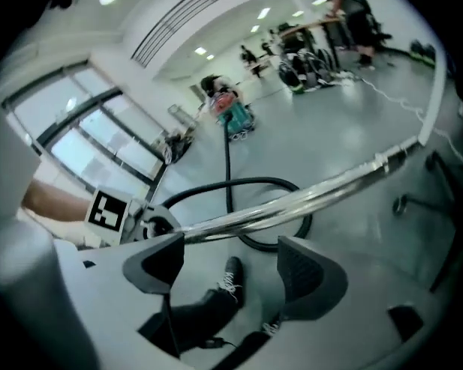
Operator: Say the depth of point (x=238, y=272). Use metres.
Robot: 0.47 m
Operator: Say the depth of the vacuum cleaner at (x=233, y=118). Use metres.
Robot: 1.11 m
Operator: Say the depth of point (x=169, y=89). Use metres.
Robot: 3.33 m
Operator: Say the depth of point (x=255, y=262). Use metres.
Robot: 0.50 m
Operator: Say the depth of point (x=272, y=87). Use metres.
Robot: 1.65 m
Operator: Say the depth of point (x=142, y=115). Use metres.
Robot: 2.48 m
